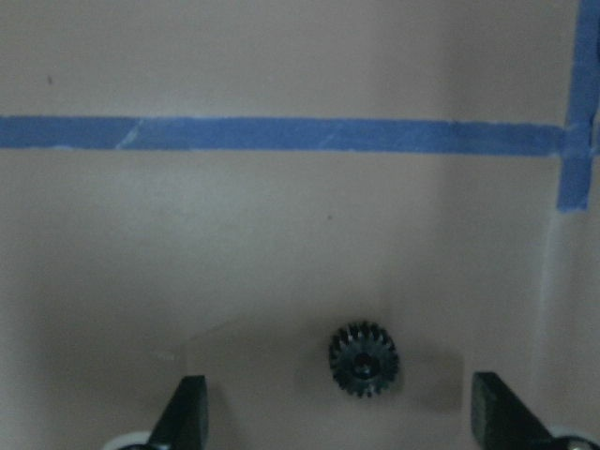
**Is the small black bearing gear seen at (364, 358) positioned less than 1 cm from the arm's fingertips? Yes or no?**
no

